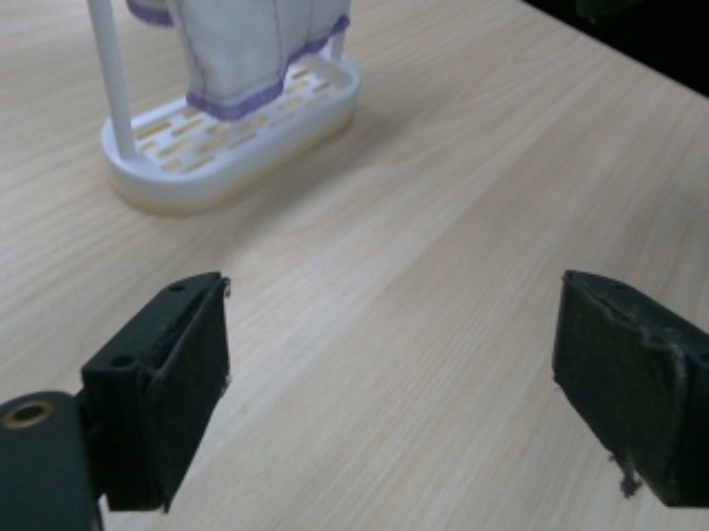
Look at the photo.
Measure how much further back point [687, 131] is relative to point [111, 273].
(A) 0.290 m (B) 0.191 m (C) 0.672 m (D) 0.441 m
(B)
the camera and point [38, 235] more than 0.3 m apart?
(A) Yes (B) No
(B)
Let me know whether point [105, 36] is farther from the camera than 0.09 m.
(A) Yes (B) No
(A)
Let me know the depth of point [546, 284].
(A) 0.126 m (B) 0.060 m (C) 0.550 m (D) 0.263 m
(D)
Find the depth of point [402, 290].
(A) 0.132 m (B) 0.240 m (C) 0.436 m (D) 0.072 m
(B)
Guess how far point [3, 235] is from the lens.
(A) 0.097 m (B) 0.020 m (C) 0.213 m (D) 0.044 m
(C)
need distance point [402, 290] to point [38, 235]
(A) 0.315 m (B) 0.171 m
(B)
Measure the straight-line distance from point [687, 131] to point [111, 273].
(A) 0.449 m (B) 0.240 m (C) 0.128 m
(A)
